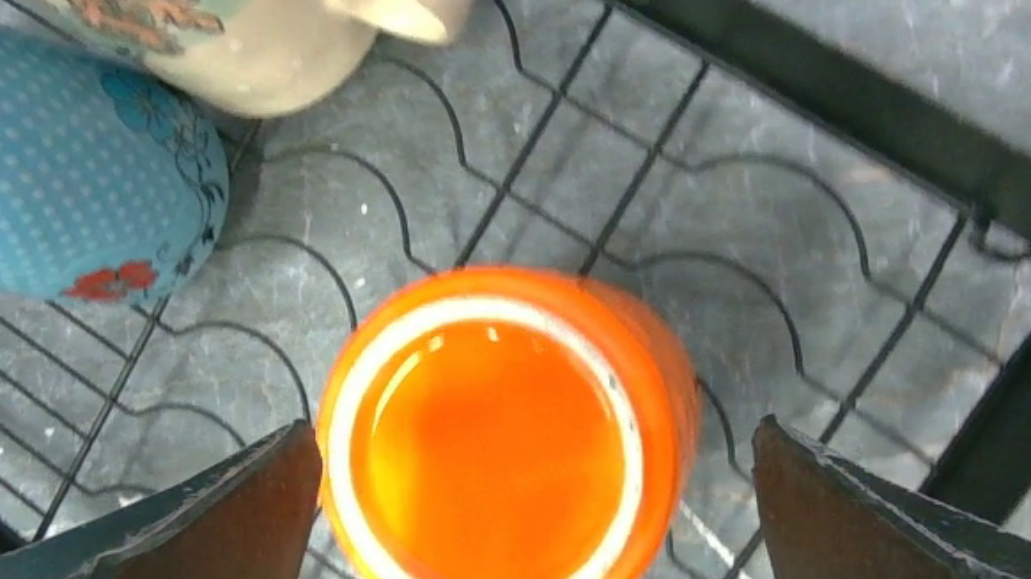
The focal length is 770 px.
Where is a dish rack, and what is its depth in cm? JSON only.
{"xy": [907, 293], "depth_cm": 23.6}
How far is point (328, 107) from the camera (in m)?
0.266
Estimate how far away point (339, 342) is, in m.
0.268
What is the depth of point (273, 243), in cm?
27.2
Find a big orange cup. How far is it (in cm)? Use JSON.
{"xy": [511, 413], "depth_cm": 16.3}
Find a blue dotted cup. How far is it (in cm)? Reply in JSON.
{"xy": [11, 169], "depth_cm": 18.9}
